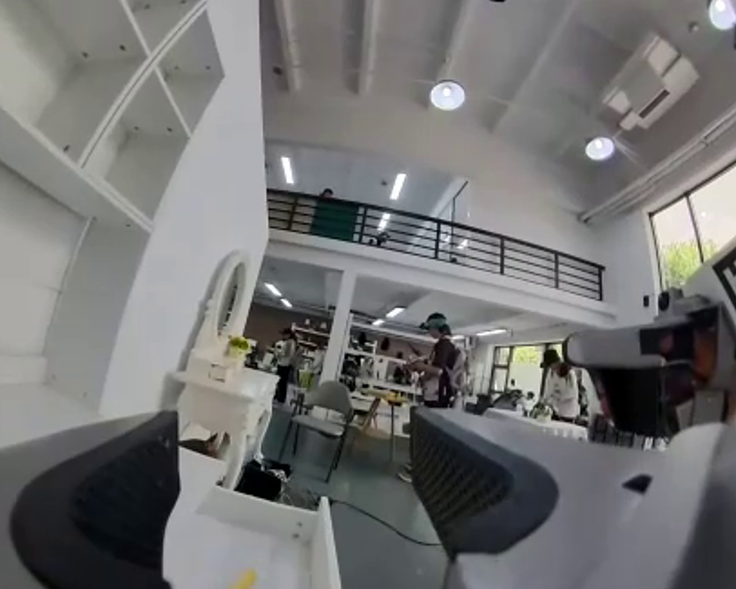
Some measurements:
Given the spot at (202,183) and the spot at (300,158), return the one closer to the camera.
spot at (202,183)
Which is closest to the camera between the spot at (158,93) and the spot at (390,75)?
spot at (158,93)
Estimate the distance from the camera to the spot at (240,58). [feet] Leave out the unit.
3.5
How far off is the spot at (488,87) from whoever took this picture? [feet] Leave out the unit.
14.4
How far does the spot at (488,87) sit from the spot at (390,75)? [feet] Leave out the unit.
6.1
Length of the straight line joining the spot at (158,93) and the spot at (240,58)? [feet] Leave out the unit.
3.3
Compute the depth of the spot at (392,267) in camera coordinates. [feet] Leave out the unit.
14.7
